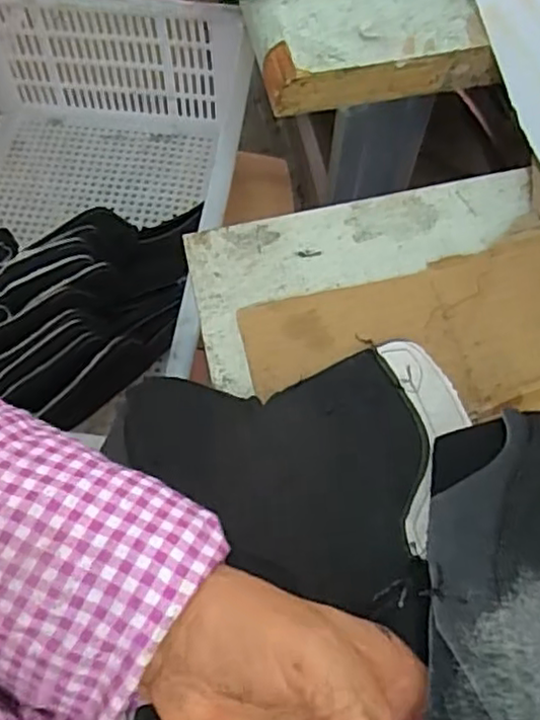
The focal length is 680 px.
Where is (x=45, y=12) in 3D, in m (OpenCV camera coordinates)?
(-0.281, -0.434, 0.805)

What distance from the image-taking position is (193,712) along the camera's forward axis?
0.26 m

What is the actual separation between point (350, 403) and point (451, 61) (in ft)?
0.87

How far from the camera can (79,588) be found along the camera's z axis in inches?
10.09

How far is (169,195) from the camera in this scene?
908mm

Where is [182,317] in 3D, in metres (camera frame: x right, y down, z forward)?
(-0.079, -0.040, 0.615)

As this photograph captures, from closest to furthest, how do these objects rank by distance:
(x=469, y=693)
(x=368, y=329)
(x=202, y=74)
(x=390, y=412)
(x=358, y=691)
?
(x=358, y=691), (x=469, y=693), (x=390, y=412), (x=368, y=329), (x=202, y=74)

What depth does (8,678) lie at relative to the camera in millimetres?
272

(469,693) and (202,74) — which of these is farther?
(202,74)

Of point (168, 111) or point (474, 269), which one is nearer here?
point (474, 269)

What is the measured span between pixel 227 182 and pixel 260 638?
0.76 meters

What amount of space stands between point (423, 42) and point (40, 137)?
0.64m

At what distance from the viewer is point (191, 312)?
2.017 ft

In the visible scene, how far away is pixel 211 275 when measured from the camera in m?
0.46

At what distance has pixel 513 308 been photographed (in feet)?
1.44

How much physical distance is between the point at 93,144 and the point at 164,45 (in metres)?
0.18

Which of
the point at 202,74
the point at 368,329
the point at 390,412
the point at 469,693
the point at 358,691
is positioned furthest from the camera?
the point at 202,74

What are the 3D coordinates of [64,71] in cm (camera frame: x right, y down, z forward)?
(-27.6, -38.8, 87.3)

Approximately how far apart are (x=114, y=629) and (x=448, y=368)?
0.25 meters

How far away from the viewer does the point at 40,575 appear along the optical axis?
25.9 cm

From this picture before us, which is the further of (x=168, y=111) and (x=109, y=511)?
(x=168, y=111)

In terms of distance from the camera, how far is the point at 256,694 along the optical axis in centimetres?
24.0

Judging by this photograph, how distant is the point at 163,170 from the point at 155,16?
197 millimetres
